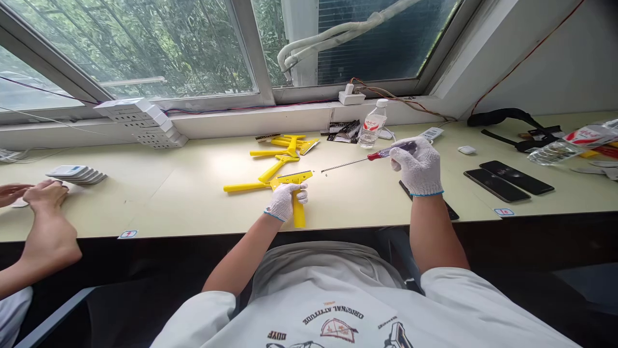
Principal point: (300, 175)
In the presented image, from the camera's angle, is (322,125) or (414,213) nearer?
(414,213)

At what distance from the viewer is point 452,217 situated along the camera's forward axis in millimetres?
391

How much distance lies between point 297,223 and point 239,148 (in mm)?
528

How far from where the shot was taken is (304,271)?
0.41m

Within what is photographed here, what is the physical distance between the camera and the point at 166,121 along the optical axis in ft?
2.12

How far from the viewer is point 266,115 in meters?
0.67

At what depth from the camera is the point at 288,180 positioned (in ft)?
1.40

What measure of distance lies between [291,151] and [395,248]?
55.3 centimetres

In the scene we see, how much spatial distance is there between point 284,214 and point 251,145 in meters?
0.50

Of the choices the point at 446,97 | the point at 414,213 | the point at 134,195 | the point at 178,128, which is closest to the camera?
the point at 414,213

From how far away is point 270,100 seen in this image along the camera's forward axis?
667mm

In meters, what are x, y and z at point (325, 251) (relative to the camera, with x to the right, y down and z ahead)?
(0.075, 0.305, 0.463)

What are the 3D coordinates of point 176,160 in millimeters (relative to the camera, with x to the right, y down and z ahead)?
(-530, -79, 657)

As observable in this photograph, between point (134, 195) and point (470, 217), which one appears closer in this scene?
point (470, 217)

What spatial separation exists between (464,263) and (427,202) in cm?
17.3

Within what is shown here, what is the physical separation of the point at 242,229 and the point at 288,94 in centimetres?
74.0

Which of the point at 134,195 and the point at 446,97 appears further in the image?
the point at 446,97

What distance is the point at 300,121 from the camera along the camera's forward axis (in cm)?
69.3

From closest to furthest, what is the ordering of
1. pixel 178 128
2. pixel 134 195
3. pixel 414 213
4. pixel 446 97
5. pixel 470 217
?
1. pixel 414 213
2. pixel 470 217
3. pixel 134 195
4. pixel 446 97
5. pixel 178 128

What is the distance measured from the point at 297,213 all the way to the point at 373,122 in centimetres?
46.6

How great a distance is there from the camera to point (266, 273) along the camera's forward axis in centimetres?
45.8

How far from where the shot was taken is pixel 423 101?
2.122 ft

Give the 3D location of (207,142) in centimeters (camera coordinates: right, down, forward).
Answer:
(-45.2, -21.0, 74.7)
